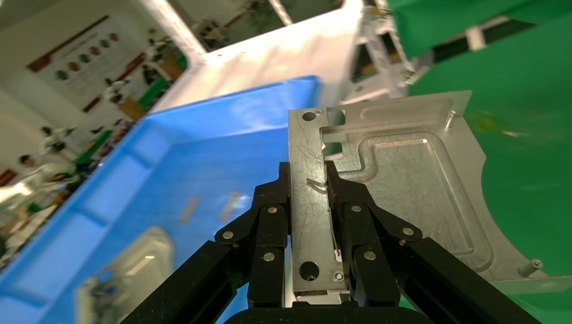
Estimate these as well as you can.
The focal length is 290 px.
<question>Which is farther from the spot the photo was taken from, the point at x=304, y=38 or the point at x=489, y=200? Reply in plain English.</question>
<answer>The point at x=304, y=38 is deeper.</answer>
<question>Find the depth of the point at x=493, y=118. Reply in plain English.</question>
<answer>Around 0.601 m.</answer>
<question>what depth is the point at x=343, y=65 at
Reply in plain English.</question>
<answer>Close to 0.484 m.</answer>
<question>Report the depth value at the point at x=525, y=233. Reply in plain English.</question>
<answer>0.435 m or so.</answer>
